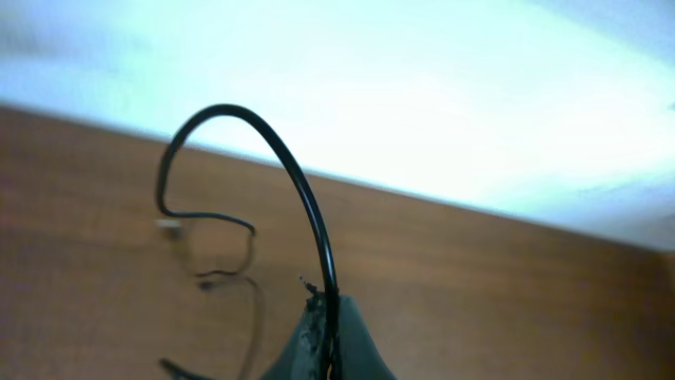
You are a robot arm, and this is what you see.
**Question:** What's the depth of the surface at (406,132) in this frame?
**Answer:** 17 in

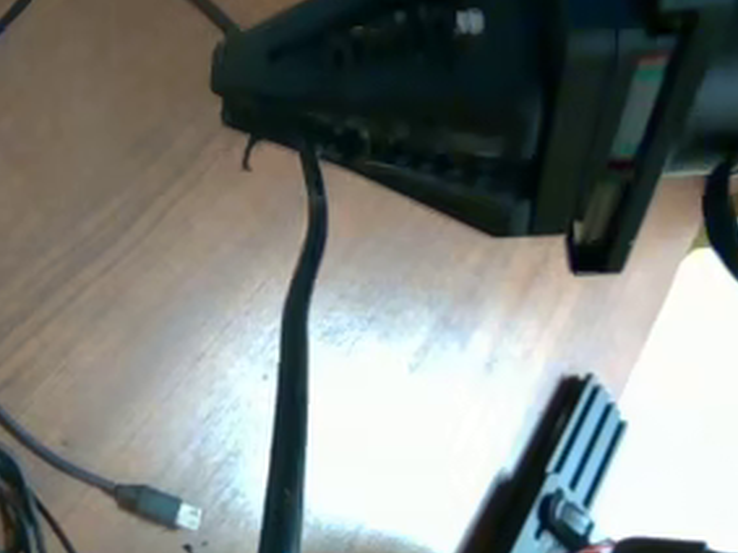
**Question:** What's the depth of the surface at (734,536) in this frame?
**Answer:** 97 in

